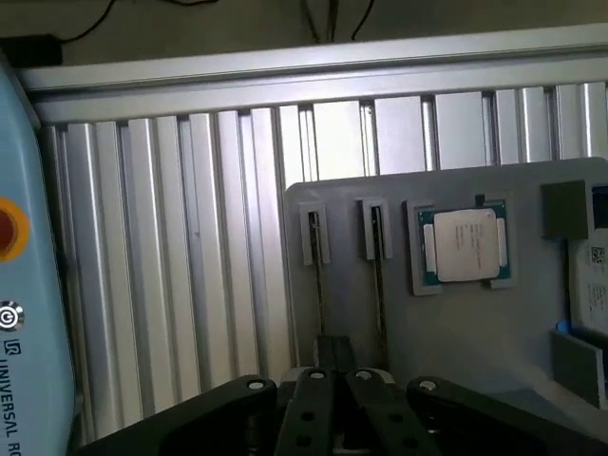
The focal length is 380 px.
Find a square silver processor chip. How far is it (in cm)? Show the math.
Position in the image: (467, 249)
Edges: (464, 210), (470, 280)
Size in pixels = sqrt((470 - 464)^2 + (280 - 210)^2) = 70 px
Actual size ≈ 4.2 cm
Distance from the camera = focal length * actual size / size in pixels = 380 * 4.2 / 70 = 22.8 cm
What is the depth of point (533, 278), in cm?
23.5
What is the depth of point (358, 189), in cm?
23.4
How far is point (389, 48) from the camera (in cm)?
23.9
